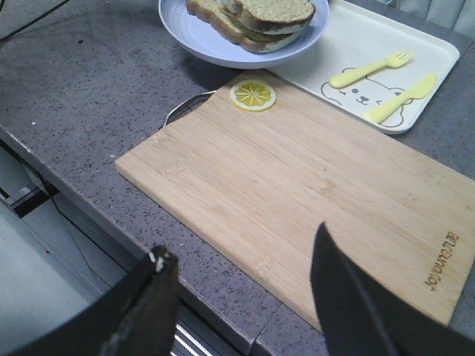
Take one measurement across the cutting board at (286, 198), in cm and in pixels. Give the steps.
Actual size: about 32.8 cm
Opposite edges: (158, 132), (461, 288)
Size in pixels = sqrt((461 - 158)^2 + (288 - 132)^2) = 341 px
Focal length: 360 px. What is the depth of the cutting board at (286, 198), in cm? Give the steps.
Distance from the camera = focal length * actual size / size in pixels = 360 * 32.8 / 341 = 34.6 cm
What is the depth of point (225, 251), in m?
0.327
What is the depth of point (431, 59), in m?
0.569
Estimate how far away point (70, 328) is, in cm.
7.0
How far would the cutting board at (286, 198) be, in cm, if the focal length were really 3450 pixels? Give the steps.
Distance from the camera = focal length * actual size / size in pixels = 3450 * 32.8 / 341 = 331.8 cm
